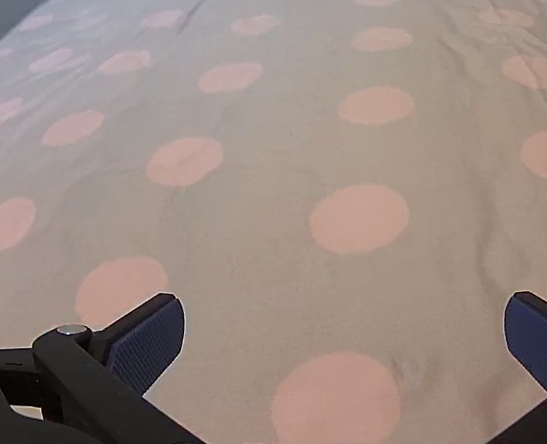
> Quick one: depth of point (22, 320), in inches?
14.6 inches
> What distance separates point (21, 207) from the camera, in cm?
47.3 centimeters
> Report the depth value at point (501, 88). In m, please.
0.474 meters
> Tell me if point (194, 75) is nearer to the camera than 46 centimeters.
No
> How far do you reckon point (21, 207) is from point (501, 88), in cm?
46.3 centimeters
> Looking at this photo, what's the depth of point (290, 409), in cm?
29.1 centimeters
